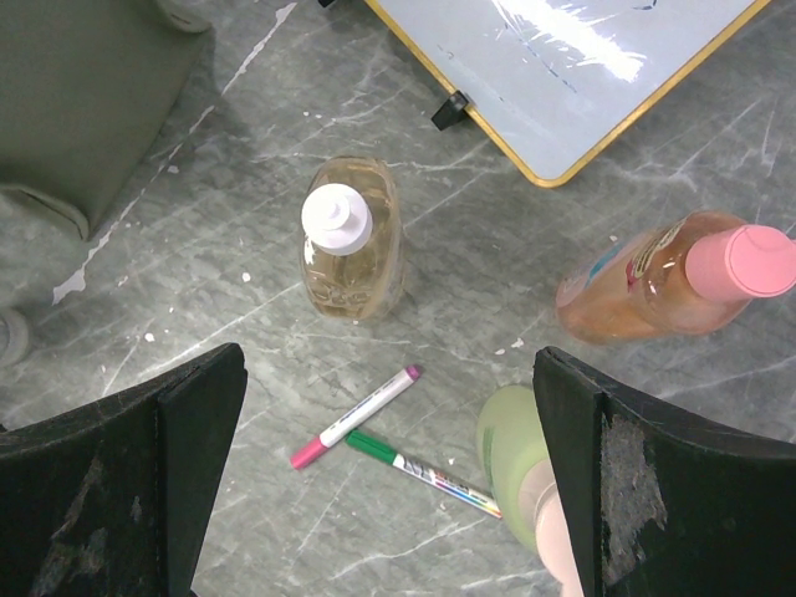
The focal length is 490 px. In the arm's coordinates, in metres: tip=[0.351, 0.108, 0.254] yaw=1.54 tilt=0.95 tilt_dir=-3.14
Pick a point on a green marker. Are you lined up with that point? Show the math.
Green marker: pixel (357, 440)
Going straight down, the gripper lands at: (417, 338)
Error right in the picture ≈ -0.046 m
Error up in the picture ≈ -0.079 m
Picture right, in the arm's axes = (cos(yaw), sin(yaw)) = (cos(1.54), sin(1.54)) = (0.031, 1.000)
Picture up, in the arm's axes = (-sin(yaw), cos(yaw)) = (-1.000, 0.031)
Move = error right * picture right + error up * picture up = -0.046 * (0.031, 1.000) + (-0.079) * (-1.000, 0.031) = (0.078, -0.048) m
Goal = tip + move = (0.351, 0.108) + (0.078, -0.048) = (0.429, 0.060) m
Distance to move = sqrt(0.078^2 + (-0.048)^2) = 0.092 m
Lined up (within 0.02 m)? 0.092 >= 0.02, so no
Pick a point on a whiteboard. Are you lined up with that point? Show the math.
Whiteboard: pixel (556, 75)
Going straight down, the gripper lands at: (417, 338)
Error right in the picture ≈ 0.099 m
Error up in the picture ≈ 0.187 m
Picture right, in the arm's axes = (cos(yaw), sin(yaw)) = (cos(1.54), sin(1.54)) = (0.031, 1.000)
Picture up, in the arm's axes = (-sin(yaw), cos(yaw)) = (-1.000, 0.031)
Move = error right * picture right + error up * picture up = 0.099 * (0.031, 1.000) + 0.187 * (-1.000, 0.031) = (-0.184, 0.105) m
Goal = tip + move = (0.351, 0.108) + (-0.184, 0.105) = (0.167, 0.213) m
Distance to move = sqrt((-0.184)^2 + 0.105^2) = 0.212 m
Lined up (within 0.02 m)? 0.212 >= 0.02, so no
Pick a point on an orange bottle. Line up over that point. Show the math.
Orange bottle: pixel (680, 279)
Going straight down, the gripper lands at: (417, 338)
Error right in the picture ≈ 0.124 m
Error up in the picture ≈ 0.031 m
Picture right, in the arm's axes = (cos(yaw), sin(yaw)) = (cos(1.54), sin(1.54)) = (0.031, 1.000)
Picture up, in the arm's axes = (-sin(yaw), cos(yaw)) = (-1.000, 0.031)
Move = error right * picture right + error up * picture up = 0.124 * (0.031, 1.000) + 0.031 * (-1.000, 0.031) = (-0.027, 0.125) m
Goal = tip + move = (0.351, 0.108) + (-0.027, 0.125) = (0.324, 0.233) m
Distance to move = sqrt((-0.027)^2 + 0.125^2) = 0.128 m
Lined up already (within 0.02 m)? 0.128 >= 0.02, so no
